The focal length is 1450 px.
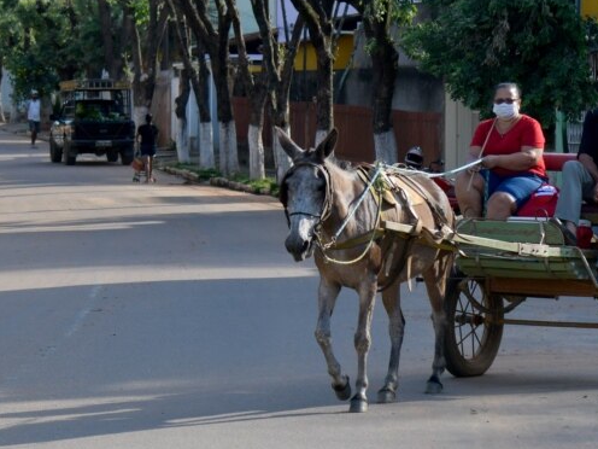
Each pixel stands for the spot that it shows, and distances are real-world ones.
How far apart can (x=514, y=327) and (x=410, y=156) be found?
612 cm

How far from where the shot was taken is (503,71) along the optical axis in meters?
22.7

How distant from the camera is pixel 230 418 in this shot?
29.9 ft

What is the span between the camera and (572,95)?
73.1ft

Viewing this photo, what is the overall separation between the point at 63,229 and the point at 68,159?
24.5 metres

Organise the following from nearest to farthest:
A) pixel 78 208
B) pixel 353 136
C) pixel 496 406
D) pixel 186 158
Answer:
pixel 496 406, pixel 78 208, pixel 353 136, pixel 186 158

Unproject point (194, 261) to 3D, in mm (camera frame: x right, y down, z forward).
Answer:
(-1420, 501, 19868)

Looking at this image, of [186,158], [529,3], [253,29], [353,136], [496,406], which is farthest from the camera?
[253,29]

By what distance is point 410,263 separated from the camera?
383 inches

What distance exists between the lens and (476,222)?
984 centimetres

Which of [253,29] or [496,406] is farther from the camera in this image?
[253,29]

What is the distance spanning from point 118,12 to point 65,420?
5985 centimetres

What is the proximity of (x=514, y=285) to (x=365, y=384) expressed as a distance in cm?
149

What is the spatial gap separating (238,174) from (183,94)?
999 centimetres

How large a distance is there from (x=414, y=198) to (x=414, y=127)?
89.1ft

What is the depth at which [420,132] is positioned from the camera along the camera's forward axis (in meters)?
36.3

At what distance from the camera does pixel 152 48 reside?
51915 millimetres

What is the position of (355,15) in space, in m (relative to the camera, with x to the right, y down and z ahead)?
(1.58, -5.90, 40.92)

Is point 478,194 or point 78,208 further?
point 78,208

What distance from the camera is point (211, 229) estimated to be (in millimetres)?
25310

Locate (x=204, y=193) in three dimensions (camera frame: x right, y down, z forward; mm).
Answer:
(-2342, -762, 36088)

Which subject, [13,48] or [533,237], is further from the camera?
[13,48]

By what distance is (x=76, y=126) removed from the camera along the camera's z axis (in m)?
49.0
